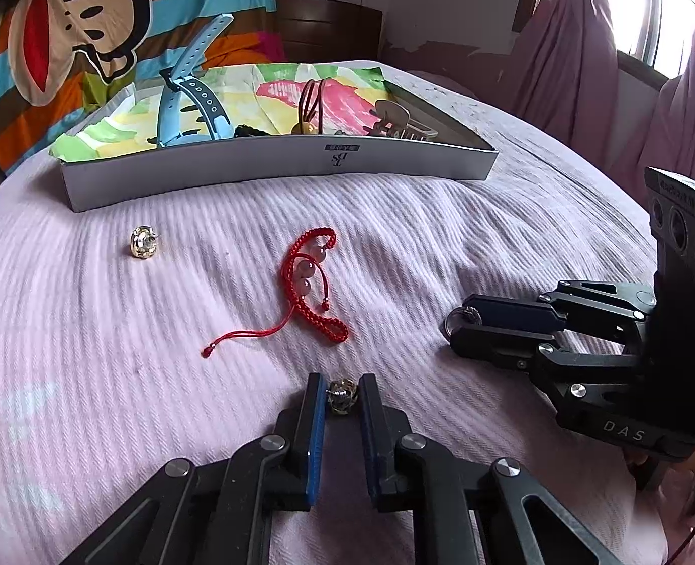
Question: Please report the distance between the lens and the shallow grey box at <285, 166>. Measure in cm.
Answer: 18.2

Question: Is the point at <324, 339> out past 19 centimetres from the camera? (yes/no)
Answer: no

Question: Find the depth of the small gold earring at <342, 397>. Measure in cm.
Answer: 10.5

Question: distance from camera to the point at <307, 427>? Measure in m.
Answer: 0.080

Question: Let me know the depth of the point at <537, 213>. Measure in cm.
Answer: 22.1

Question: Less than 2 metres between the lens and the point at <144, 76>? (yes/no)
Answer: yes

